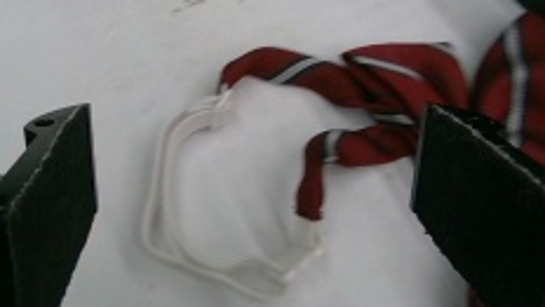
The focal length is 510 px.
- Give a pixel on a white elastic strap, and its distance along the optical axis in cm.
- (158, 212), 17 cm
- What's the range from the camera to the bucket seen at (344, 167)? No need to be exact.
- No bucket in view.
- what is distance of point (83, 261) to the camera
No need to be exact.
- 16 cm.
